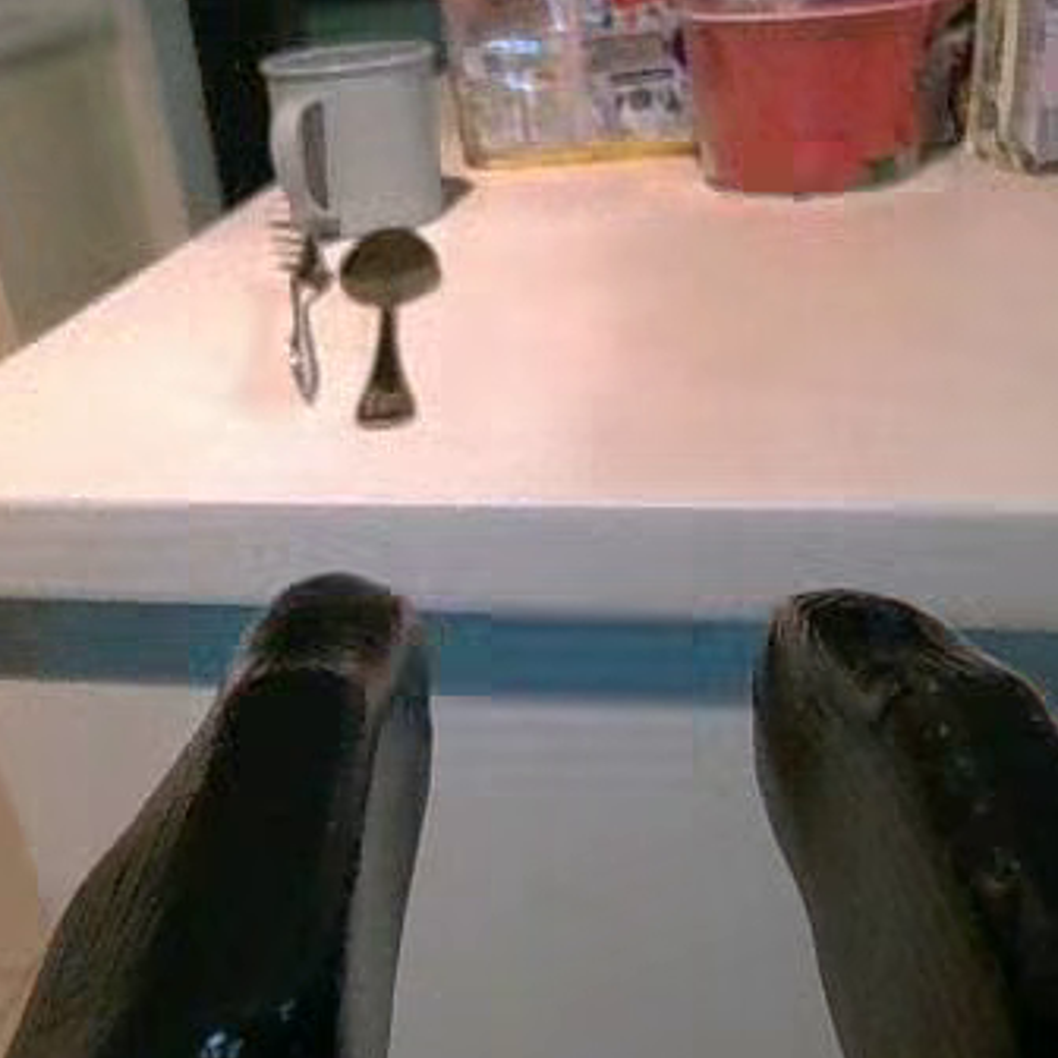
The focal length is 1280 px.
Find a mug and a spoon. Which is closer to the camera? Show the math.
Mug: pixel (354, 136), depth ≈ 58.4 cm
Spoon: pixel (388, 269), depth ≈ 51.5 cm
Compare the depths: 51.5 < 58.4
Closer to the camera: spoon
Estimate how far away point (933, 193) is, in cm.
57.1
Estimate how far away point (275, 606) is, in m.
0.096
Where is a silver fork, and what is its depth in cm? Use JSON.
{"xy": [297, 247], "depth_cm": 59.6}
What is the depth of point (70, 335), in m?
0.515
